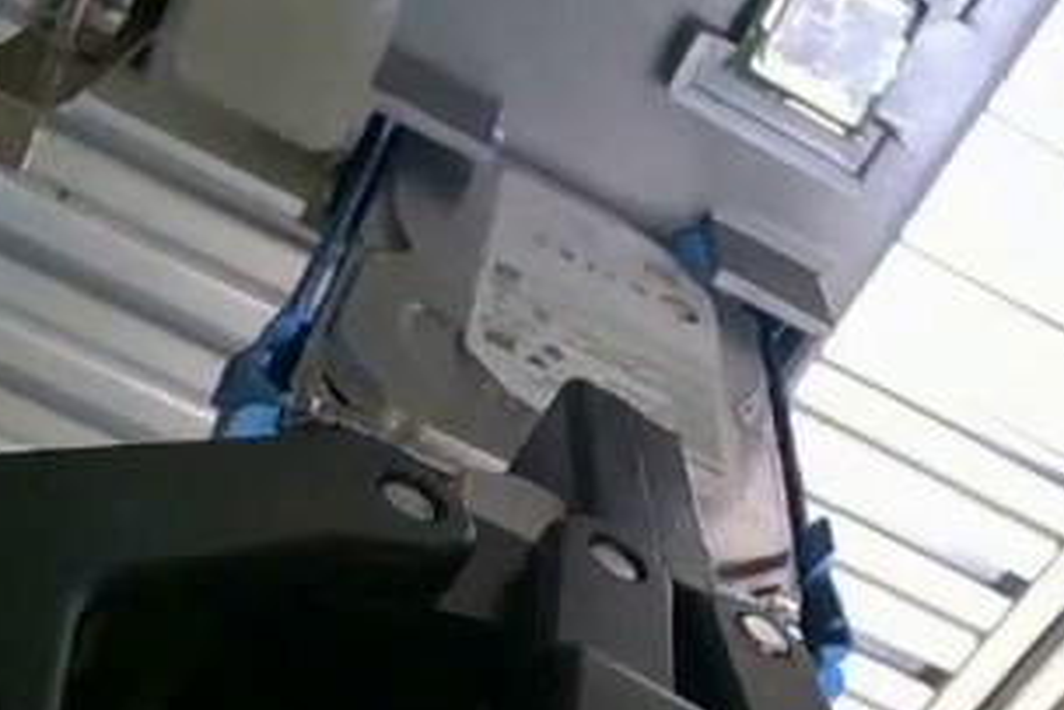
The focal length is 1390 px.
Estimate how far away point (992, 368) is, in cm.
38.6
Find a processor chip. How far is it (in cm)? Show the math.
Location: (827, 47)
Edge pixels: (766, 1), (893, 75)
Span in the image = √((893 - 766)² + (75 - 1)²) = 147 px
True span ≈ 3.5 cm
Distance from the camera = focal length × true span / span in the image = 1390 × 3.5 / 147 = 33.1 cm
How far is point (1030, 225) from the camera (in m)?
0.36
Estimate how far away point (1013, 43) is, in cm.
33.2
